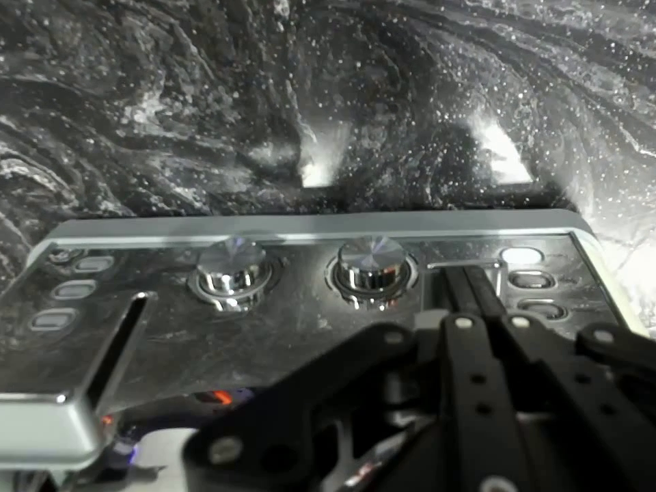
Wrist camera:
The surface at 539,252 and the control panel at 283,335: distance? My estimate is 110 mm.
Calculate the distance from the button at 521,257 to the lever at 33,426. Straight line: 173 mm.
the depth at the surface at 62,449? Maybe 139 mm.
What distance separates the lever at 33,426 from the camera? Depth: 136 mm.
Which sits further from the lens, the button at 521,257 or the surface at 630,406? The button at 521,257 lies farther out.
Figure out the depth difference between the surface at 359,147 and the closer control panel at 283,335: The surface at 359,147 is 53 mm farther back.
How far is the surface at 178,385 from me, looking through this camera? Looks like 169 mm.
